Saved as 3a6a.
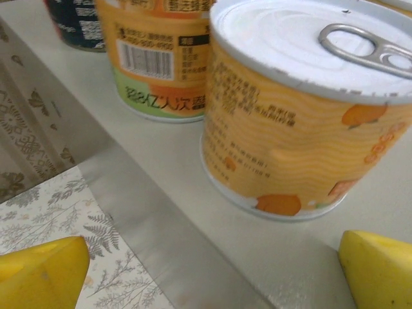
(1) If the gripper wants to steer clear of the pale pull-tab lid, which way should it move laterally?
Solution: Left.
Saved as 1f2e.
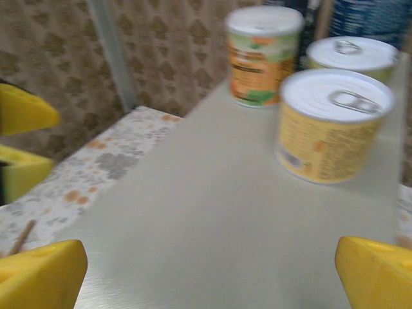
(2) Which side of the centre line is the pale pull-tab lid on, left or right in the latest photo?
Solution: Right.
